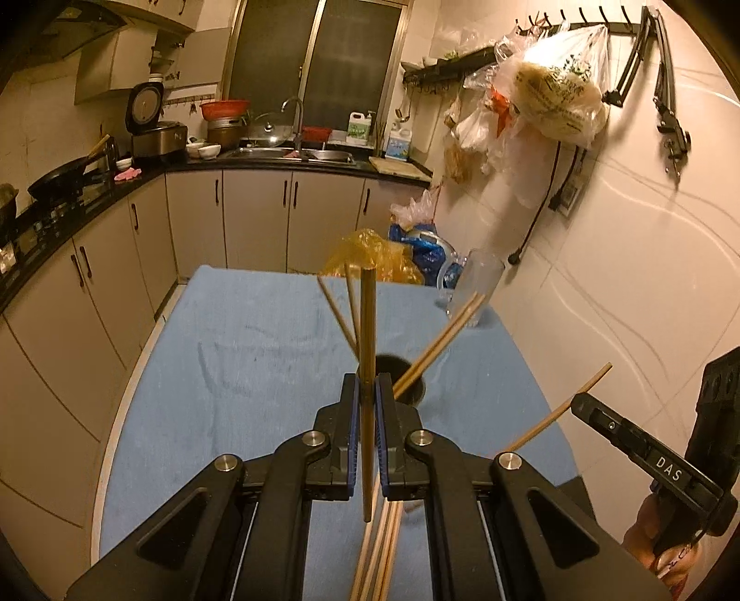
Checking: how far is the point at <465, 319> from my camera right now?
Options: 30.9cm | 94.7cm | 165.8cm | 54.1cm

30.9cm

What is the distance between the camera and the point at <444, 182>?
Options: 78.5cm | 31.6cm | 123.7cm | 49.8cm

123.7cm

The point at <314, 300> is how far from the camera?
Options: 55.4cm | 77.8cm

55.4cm

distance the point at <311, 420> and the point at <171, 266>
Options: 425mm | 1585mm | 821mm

1585mm

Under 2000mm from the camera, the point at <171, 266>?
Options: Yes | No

Yes

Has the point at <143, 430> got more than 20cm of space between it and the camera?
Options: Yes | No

Yes

